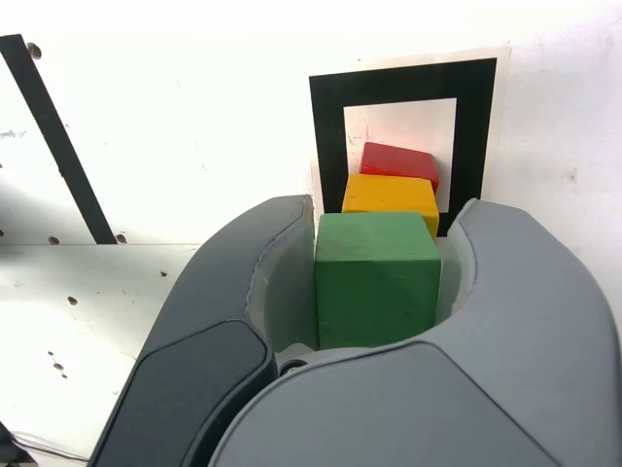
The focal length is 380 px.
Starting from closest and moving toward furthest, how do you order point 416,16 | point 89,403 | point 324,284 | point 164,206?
point 324,284 → point 416,16 → point 164,206 → point 89,403

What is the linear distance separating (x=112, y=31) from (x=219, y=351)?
22.3 centimetres

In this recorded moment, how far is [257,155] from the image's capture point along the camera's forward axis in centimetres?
24.1

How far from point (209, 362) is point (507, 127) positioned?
0.20 metres

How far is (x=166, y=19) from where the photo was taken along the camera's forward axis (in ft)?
0.68

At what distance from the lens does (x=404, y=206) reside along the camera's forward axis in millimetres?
167

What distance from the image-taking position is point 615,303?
25.1 cm

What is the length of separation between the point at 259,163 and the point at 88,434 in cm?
45.9

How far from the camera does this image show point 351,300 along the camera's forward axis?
0.12 meters

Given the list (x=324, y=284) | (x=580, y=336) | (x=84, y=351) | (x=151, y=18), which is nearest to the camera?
(x=580, y=336)

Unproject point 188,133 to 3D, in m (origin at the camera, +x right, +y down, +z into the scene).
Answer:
(-0.077, -0.064, 0.241)

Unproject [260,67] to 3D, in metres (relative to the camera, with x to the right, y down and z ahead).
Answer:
(-0.027, -0.094, 0.213)

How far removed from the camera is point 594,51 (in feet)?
0.60

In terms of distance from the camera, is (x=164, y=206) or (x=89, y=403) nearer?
(x=164, y=206)

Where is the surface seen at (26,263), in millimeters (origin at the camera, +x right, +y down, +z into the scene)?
(-248, 26, 331)

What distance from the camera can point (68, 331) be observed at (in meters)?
0.37

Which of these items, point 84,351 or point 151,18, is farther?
point 84,351

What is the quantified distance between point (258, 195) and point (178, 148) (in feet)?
0.20

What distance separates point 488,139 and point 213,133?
163mm

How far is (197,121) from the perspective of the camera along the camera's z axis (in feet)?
0.77

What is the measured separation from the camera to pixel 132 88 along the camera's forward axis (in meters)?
0.23

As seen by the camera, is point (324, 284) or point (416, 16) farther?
point (416, 16)
